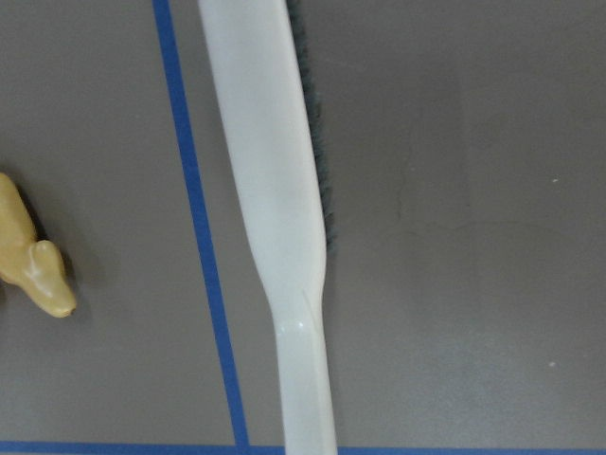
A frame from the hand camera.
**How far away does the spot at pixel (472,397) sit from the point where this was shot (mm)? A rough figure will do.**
258 mm

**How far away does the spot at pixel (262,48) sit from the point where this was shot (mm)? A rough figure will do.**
218 mm

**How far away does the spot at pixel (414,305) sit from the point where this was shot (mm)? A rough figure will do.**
253 mm

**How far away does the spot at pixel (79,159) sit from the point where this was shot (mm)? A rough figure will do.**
275 mm

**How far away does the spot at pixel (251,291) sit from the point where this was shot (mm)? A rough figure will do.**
272 mm

